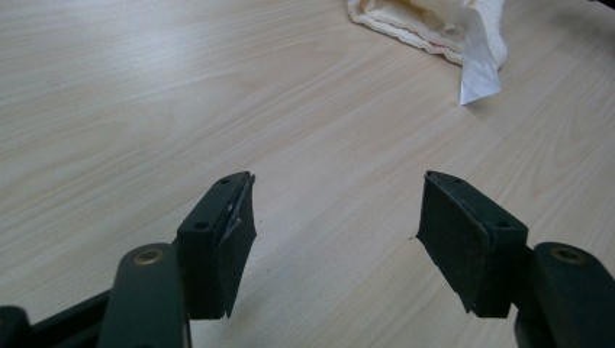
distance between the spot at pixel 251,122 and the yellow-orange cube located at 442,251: not in the image
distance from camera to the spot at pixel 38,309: 12 cm
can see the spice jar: no
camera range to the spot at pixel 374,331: 14 cm
